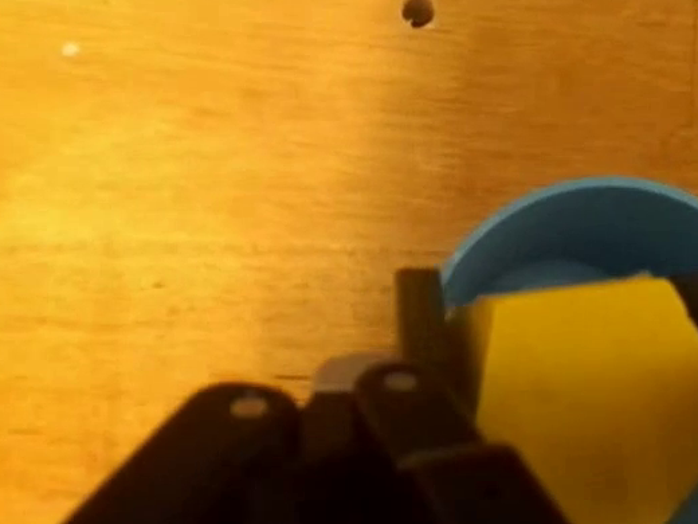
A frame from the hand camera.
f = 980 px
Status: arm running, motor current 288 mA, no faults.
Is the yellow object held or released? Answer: Held in the gripper
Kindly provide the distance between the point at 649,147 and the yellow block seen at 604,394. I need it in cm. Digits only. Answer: 15.3
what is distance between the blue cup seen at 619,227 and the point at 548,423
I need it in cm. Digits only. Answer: 7.9
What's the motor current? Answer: 288 mA
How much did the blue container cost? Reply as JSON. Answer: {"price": null, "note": "can't tell from the photo"}
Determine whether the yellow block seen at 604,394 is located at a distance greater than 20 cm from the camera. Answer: No.
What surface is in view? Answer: A wooden surface
